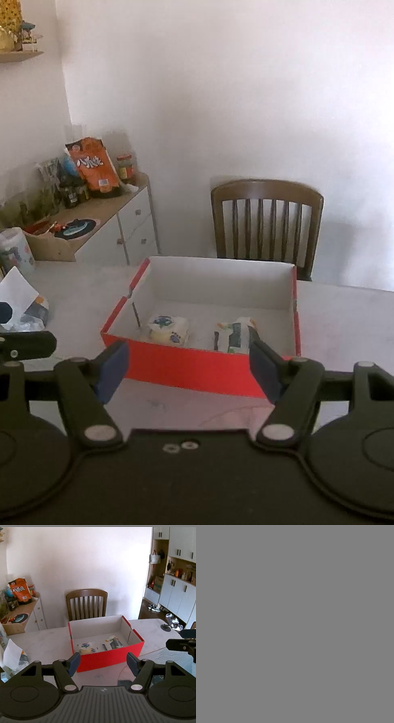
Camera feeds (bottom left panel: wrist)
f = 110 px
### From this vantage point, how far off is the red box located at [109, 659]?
414 mm.

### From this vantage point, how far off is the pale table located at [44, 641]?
550 mm.

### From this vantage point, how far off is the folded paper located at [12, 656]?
347 mm.

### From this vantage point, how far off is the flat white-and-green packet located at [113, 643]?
489 mm.

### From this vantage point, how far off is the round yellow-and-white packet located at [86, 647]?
467 mm.

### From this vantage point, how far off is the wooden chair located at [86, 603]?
1276 mm.

